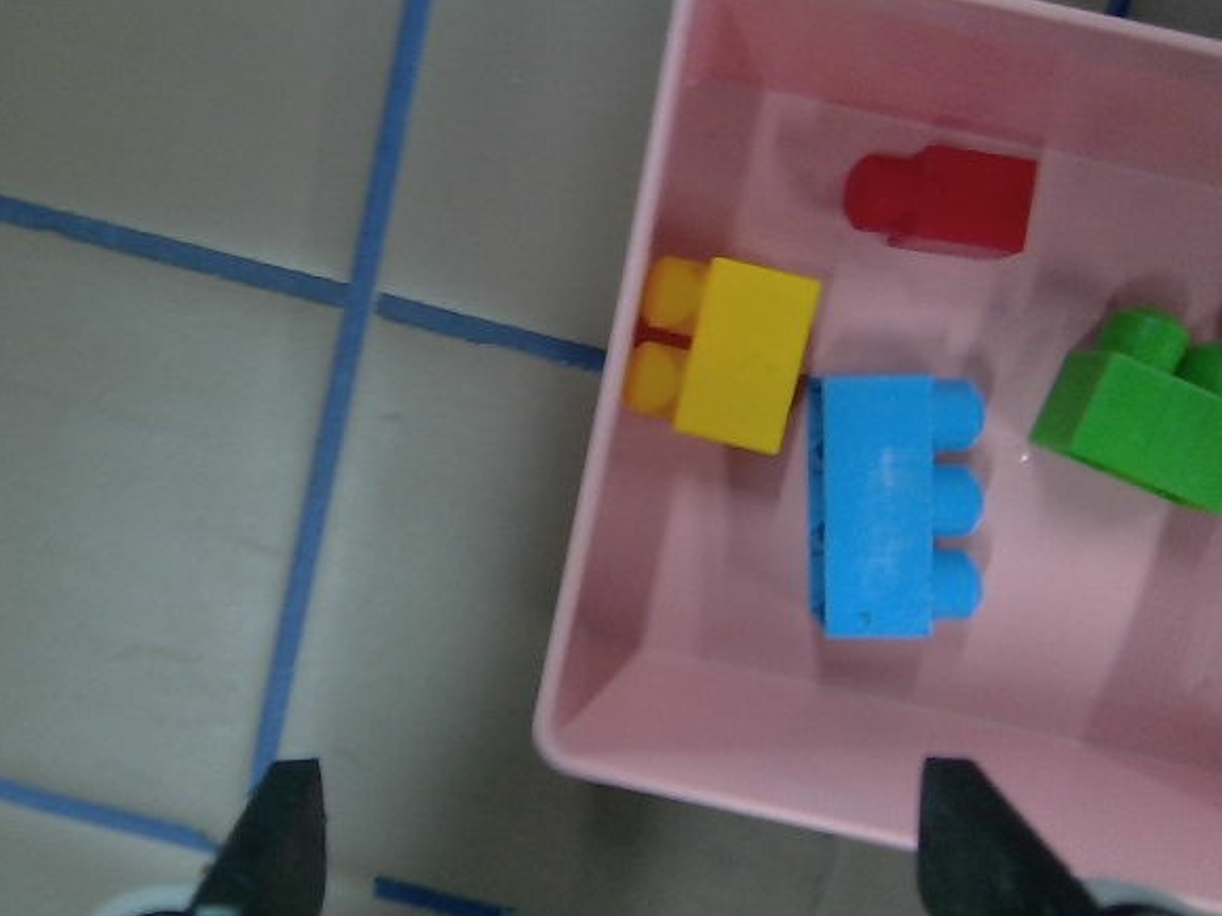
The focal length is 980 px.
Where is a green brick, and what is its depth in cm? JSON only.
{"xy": [1134, 406], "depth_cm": 33.8}
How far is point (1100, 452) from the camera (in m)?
0.341
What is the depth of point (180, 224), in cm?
37.9
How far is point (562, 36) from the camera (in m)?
0.365
